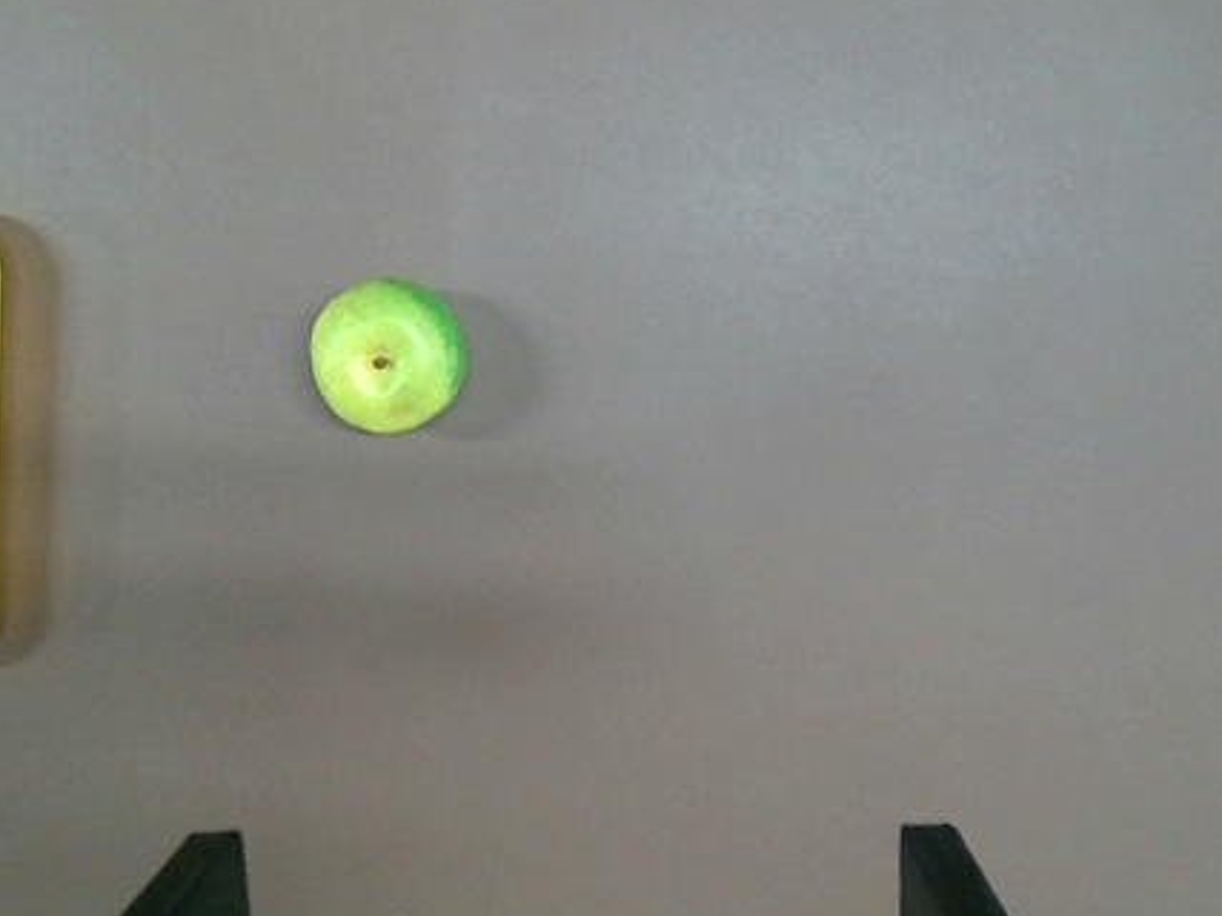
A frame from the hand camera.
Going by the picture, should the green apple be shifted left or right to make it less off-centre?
right

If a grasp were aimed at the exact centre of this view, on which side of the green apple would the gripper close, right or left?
right

